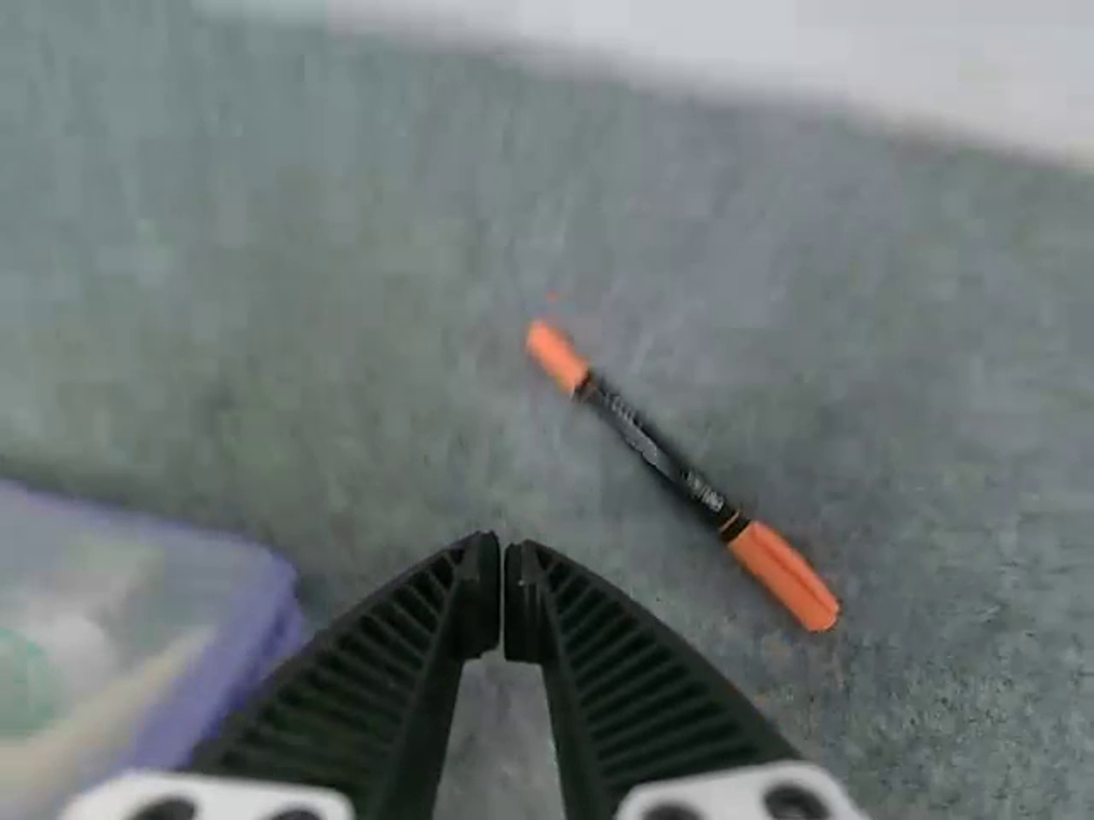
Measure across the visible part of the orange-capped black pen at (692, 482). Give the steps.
Physical size: about 13.8 cm
Edges: (532, 323), (835, 624)
Apparent size = sqrt((835 - 532)^2 + (624 - 323)^2) = 427 px
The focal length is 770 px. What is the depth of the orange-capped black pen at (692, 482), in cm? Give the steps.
Depth = focal length * physical size / apparent size = 770 * 13.8 / 427 = 24.9 cm
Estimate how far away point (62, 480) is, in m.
0.237
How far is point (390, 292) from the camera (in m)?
0.264
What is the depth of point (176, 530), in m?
0.230
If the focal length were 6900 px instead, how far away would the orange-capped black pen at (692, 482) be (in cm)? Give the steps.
Depth = focal length * physical size / apparent size = 6900 * 13.8 / 427 = 223.0 cm
